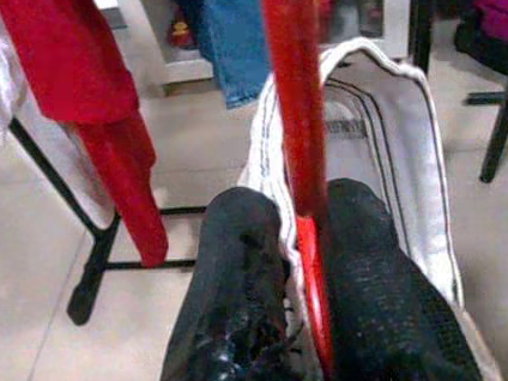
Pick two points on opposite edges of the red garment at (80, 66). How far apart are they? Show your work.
True size ≈ 10.8 cm
Opposite edges: (32, 88), (118, 50)
Apparent size = sqrt((118 - 32)^2 + (88 - 50)^2) = 94 px
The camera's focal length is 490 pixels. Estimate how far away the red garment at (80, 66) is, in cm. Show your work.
Distance = focal length * true size / apparent size = 490 * 10.8 / 94 = 56.3 cm
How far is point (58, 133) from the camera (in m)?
0.827
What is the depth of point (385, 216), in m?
0.080
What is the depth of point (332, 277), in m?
0.068
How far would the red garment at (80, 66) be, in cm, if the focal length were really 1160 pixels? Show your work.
Distance = focal length * true size / apparent size = 1160 * 10.8 / 94 = 133.3 cm
